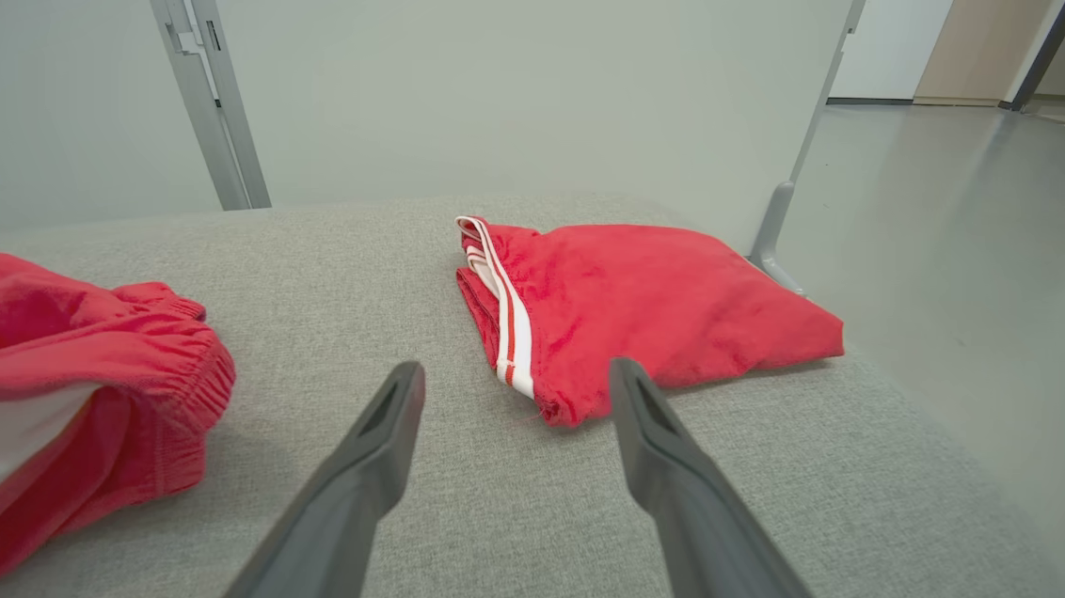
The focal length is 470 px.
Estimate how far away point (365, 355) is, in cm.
25.9
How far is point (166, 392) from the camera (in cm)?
14.0
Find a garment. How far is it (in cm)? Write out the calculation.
Pixel: (585, 294)
Edges: (474, 318), (841, 337)
Apparent size = √((841 − 474)² + (337 − 318)²) = 367 px
Real size ≈ 21.3 cm
Distance from the camera = focal length × real size / apparent size = 470 × 21.3 / 367 = 27.3 cm
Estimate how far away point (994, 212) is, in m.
1.956
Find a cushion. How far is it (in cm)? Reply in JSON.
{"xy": [518, 589], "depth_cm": 17.4}
